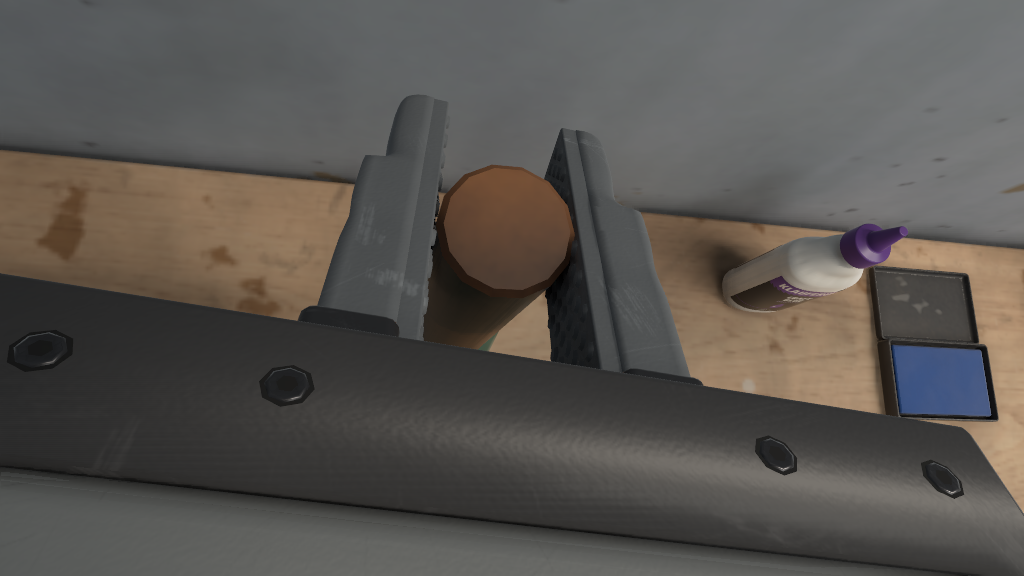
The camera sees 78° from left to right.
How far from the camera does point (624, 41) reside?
1.125 feet

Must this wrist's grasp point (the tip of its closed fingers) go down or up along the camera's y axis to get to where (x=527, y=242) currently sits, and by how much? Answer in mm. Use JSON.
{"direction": "down", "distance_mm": 24}

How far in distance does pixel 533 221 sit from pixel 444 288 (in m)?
0.022

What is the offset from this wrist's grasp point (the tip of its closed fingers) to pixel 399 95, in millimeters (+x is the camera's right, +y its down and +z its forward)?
(-67, -89, 251)

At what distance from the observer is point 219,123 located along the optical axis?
17.31 inches

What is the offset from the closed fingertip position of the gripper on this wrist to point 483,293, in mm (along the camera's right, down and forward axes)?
(-1, 33, -40)

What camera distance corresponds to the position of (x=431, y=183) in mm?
114

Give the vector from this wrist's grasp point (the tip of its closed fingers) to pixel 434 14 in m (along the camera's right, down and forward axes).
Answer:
(-0.036, -0.107, 0.175)

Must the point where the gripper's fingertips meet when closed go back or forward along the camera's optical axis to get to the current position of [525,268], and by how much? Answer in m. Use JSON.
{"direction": "back", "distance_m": 0.039}

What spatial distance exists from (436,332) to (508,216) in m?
0.054

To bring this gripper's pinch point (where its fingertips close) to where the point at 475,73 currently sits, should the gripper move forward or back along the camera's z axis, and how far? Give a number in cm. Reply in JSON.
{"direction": "forward", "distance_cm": 22.6}

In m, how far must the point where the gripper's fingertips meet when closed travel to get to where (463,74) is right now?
0.247

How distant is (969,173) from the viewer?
49.7 centimetres

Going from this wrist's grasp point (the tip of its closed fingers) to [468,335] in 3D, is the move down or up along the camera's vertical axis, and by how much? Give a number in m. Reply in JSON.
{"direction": "down", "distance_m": 0.043}

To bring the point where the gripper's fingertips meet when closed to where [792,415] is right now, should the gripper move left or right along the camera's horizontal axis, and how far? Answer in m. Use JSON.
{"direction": "right", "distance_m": 0.036}

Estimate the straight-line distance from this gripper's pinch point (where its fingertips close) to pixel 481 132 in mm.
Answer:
307

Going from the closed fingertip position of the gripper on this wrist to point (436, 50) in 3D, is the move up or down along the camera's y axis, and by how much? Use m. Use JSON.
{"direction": "up", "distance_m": 0.100}

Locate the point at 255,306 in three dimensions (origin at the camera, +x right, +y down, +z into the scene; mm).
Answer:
(-197, 14, 491)

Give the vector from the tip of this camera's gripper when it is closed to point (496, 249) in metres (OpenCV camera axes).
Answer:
(0.001, 0.025, -0.039)

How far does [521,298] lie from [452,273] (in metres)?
0.013
